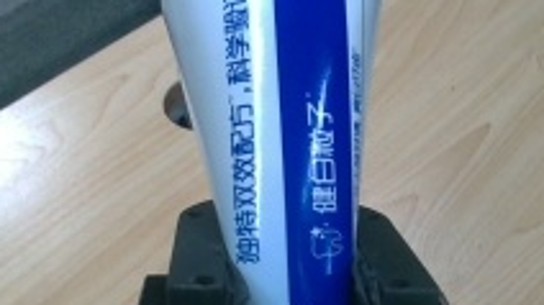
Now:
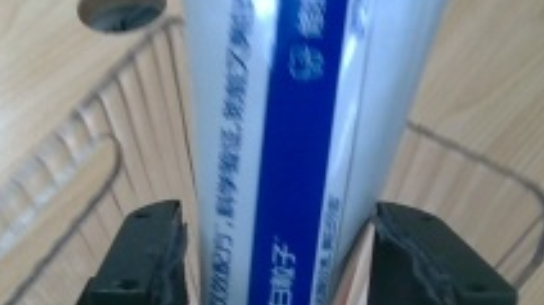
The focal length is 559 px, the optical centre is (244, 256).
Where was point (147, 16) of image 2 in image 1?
hidden
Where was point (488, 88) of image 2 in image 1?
out of view
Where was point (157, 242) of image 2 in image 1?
on the gripper
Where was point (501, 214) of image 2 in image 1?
out of view
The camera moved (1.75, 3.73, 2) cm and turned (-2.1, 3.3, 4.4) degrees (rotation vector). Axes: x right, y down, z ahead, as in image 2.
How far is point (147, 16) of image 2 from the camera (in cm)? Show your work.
Same point in image 1: hidden, so can't triangulate
Estimated depth ~ 31.2 cm
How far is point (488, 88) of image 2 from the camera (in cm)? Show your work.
Same point in image 1: out of view, so can't triangulate
Estimated depth ~ 26.8 cm
